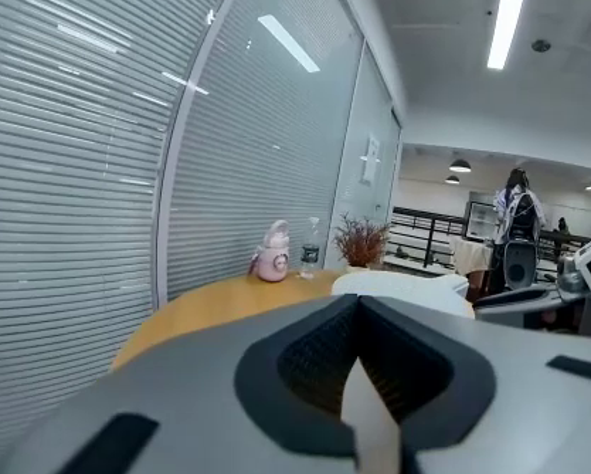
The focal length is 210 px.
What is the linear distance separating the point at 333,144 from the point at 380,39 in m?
1.411

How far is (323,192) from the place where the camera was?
52.80 inches

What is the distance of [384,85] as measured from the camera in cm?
178.1

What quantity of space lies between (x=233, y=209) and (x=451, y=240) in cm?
264.4

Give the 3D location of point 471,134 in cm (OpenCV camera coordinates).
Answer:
(266.0, -154.3, 229.6)

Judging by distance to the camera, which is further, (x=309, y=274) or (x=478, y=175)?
(x=478, y=175)

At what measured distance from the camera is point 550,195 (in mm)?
2388

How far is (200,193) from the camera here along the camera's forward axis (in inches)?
28.20

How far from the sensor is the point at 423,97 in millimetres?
2621

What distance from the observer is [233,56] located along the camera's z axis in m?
0.601

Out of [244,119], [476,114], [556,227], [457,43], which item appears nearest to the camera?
[244,119]

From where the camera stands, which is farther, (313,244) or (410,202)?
(410,202)

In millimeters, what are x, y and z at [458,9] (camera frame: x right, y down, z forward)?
(1727, -2661, 1118)

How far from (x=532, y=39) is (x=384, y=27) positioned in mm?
2174

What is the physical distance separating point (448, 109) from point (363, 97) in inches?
89.94

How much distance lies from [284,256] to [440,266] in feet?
11.066

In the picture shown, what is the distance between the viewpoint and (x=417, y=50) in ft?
6.776

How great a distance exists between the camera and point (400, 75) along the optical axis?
2155mm

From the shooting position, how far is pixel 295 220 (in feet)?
3.860

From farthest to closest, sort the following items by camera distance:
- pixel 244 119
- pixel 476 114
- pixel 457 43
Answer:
1. pixel 476 114
2. pixel 457 43
3. pixel 244 119

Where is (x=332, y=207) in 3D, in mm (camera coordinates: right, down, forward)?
(253, -201, 1480)

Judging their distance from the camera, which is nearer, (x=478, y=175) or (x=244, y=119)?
(x=244, y=119)

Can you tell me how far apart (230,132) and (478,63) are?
380.4 cm
